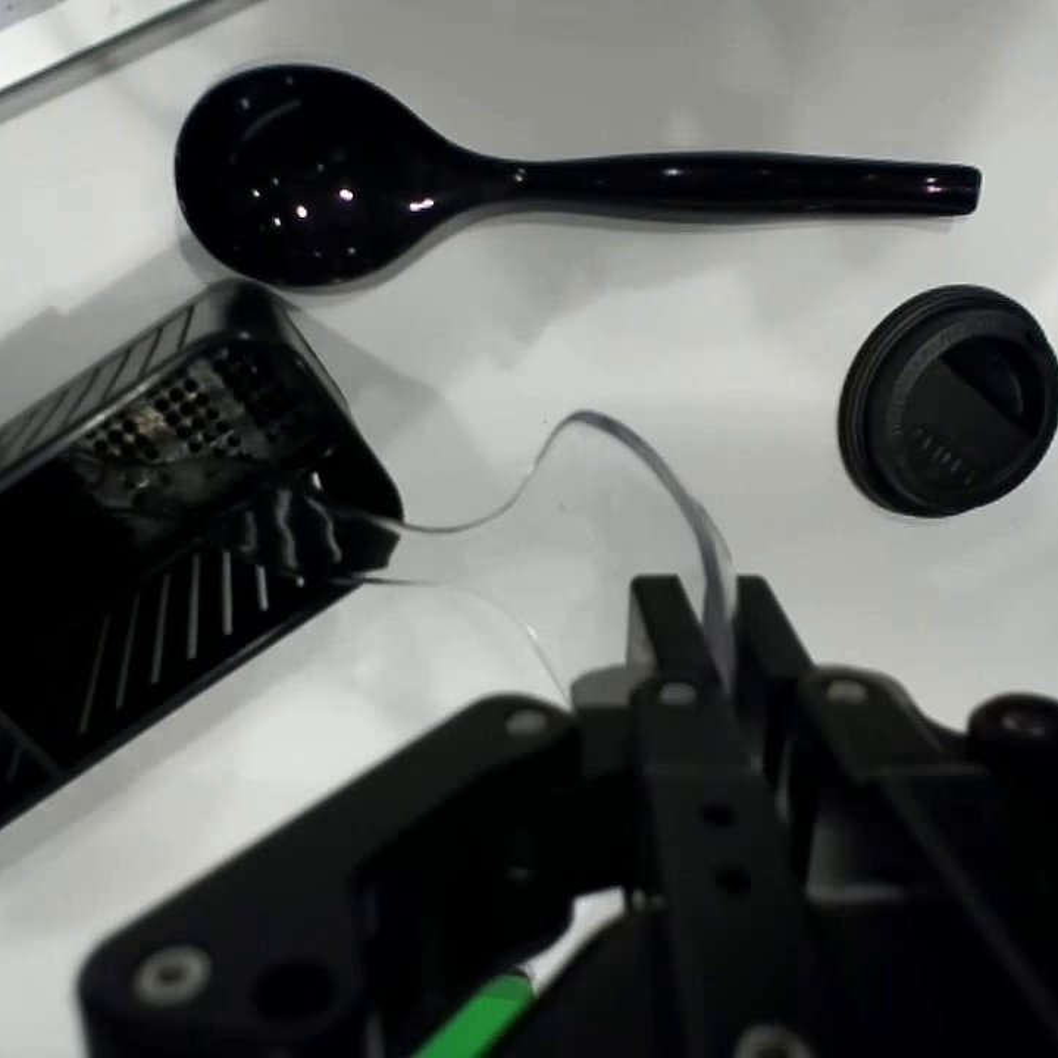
Between the black lid and the black ladle, the object deeper in the scene is the black lid.
The real-world width of the black lid is close to 7.5 cm.
